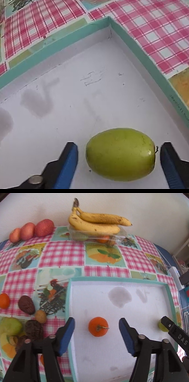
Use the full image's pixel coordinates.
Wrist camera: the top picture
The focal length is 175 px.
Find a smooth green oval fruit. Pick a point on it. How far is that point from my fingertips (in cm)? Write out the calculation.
Where the fingertips would meet: at (119, 149), depth ≈ 12.9 cm
Smooth green oval fruit: at (121, 155), depth ≈ 10.5 cm
Ahead = object depth - fingertip depth = 10.5 - 12.9 = -2.4 cm
Right of the fingertips ≈ 0.1 cm
Down from the fingertips ≈ -0.3 cm
Distance = √(ahead² + right² + down²) = √((-2.4)² + 0.1² + (-0.3)²) = 2.4 cm
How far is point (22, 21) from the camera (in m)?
0.219
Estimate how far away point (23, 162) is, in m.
0.144
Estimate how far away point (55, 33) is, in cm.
19.3
